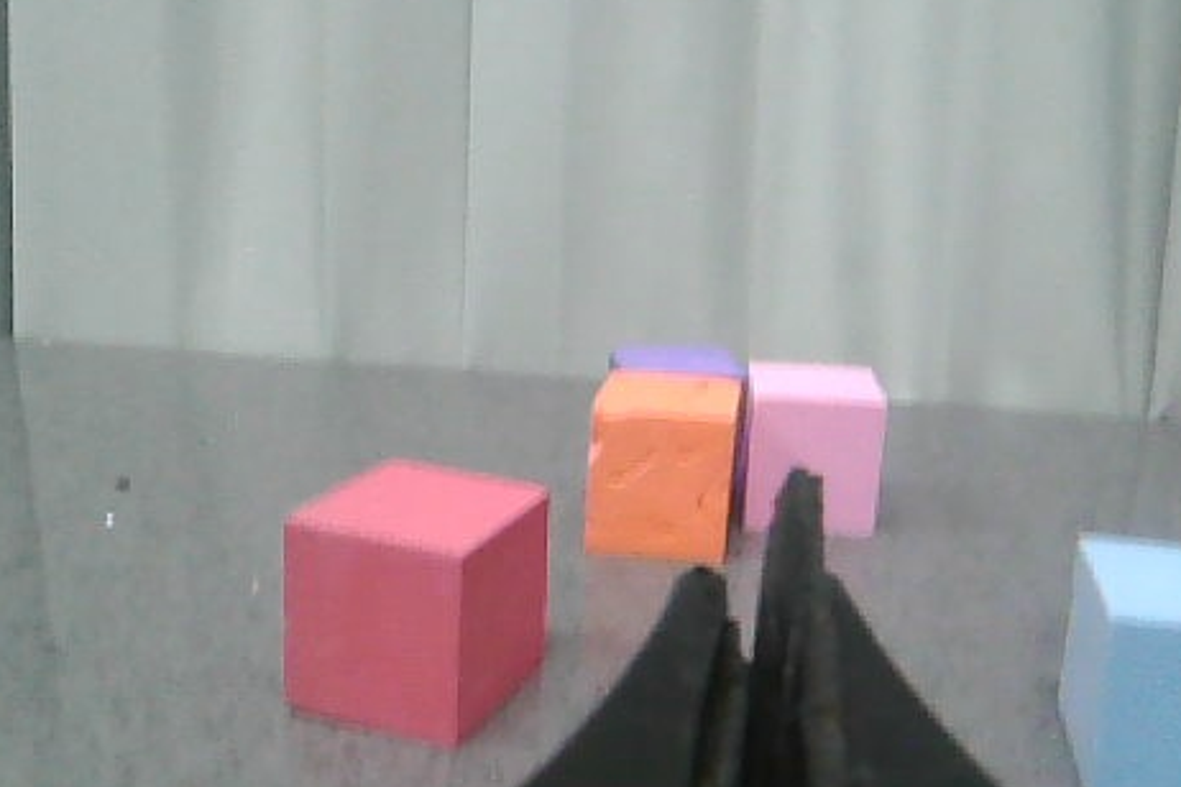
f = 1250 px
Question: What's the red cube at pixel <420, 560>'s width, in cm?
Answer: 8.2 cm

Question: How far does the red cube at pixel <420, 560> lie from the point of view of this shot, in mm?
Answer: 365 mm

